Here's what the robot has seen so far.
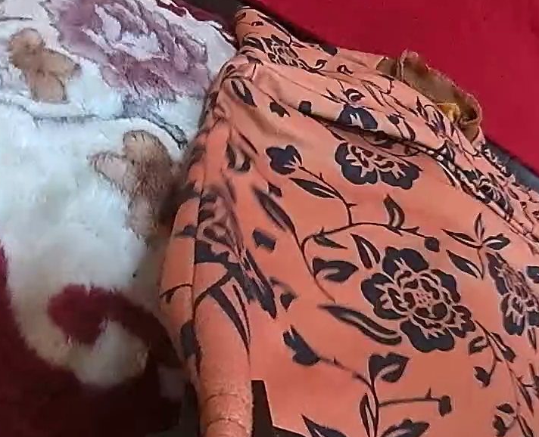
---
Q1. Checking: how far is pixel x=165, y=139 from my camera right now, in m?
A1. 0.261 metres

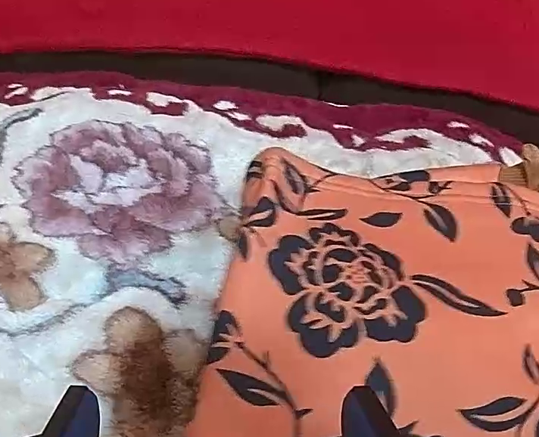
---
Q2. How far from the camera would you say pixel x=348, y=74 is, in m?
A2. 0.442 metres

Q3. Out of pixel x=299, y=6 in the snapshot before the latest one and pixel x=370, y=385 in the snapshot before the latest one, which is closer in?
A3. pixel x=370, y=385 in the snapshot before the latest one

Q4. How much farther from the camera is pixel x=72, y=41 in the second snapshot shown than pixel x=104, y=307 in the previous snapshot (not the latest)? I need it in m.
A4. 0.262 metres

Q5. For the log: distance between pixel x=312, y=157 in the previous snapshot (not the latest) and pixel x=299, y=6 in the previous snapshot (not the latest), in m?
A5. 0.293 metres

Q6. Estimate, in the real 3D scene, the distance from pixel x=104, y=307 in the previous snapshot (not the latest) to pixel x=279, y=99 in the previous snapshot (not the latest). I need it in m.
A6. 0.217 metres

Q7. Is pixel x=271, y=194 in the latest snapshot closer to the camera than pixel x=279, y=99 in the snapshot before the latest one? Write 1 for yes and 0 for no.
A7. 1

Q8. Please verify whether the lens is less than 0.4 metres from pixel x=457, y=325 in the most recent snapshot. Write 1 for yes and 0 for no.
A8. 1

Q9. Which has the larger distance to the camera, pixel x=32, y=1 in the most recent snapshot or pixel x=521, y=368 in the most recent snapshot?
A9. pixel x=32, y=1 in the most recent snapshot

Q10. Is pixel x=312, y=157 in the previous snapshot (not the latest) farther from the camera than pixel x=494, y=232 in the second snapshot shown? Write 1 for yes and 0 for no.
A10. 1

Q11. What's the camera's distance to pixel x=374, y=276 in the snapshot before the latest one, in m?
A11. 0.255 metres

